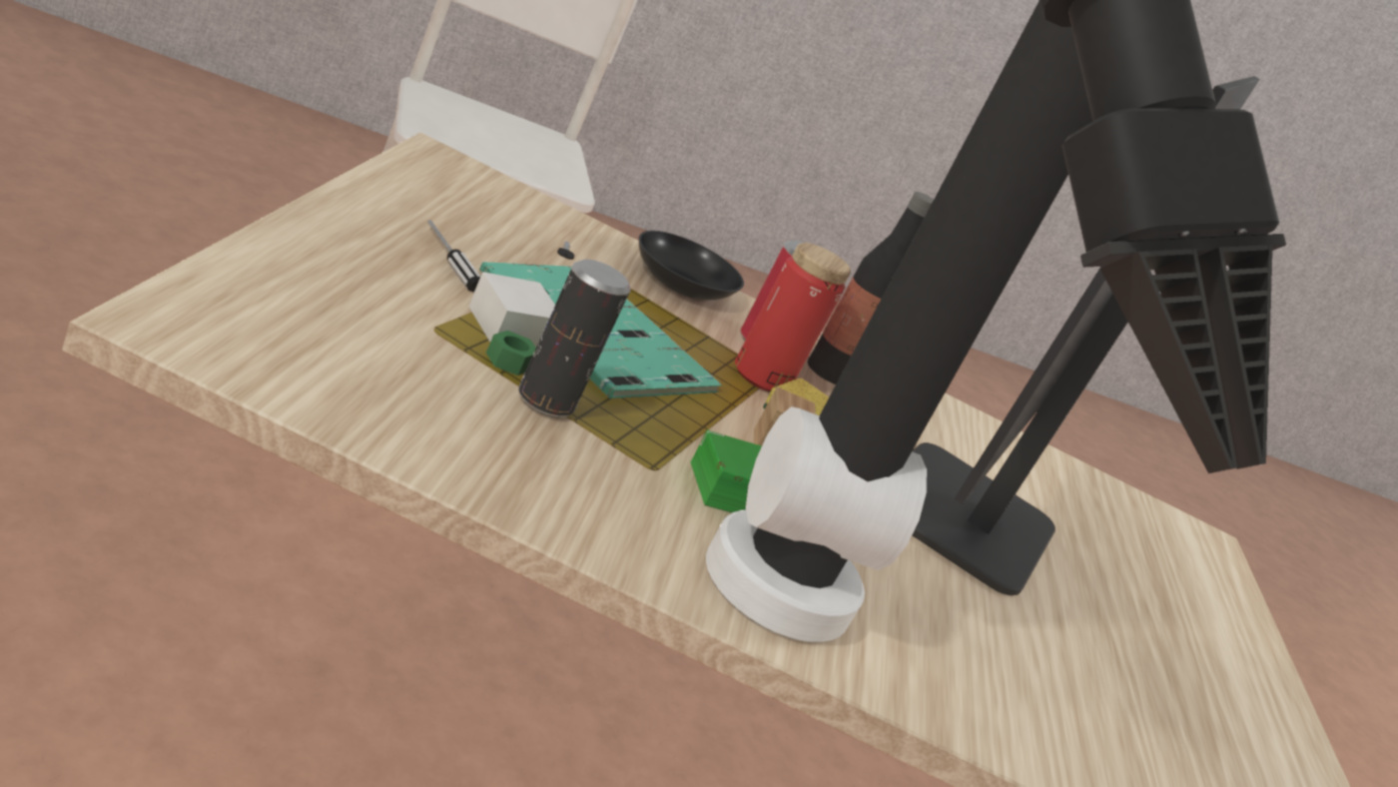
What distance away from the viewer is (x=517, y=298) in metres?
1.219

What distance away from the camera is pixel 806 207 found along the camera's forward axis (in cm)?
429.0

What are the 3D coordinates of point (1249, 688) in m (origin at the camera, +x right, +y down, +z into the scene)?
(0.541, 0.290, 1.284)

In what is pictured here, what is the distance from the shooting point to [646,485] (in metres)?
1.109

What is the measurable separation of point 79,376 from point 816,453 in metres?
1.776

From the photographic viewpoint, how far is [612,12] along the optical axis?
298.4 cm

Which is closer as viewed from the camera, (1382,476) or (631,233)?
(631,233)

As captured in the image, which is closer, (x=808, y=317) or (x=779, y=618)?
(x=779, y=618)

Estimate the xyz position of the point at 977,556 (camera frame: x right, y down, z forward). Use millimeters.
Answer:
(265, 156, 1246)

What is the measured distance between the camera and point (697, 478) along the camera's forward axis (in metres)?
1.152

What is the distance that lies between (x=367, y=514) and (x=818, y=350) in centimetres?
112.3

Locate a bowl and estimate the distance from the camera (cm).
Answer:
(688, 266), 158.8 cm

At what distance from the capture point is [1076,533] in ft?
4.683

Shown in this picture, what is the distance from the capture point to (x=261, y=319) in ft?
3.503

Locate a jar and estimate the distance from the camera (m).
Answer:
[792, 317], 1.343 m

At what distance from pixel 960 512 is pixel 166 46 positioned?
3.179m

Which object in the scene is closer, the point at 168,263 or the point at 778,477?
the point at 778,477

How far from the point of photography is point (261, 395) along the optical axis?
0.974 m

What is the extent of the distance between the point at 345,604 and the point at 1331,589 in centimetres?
331.4
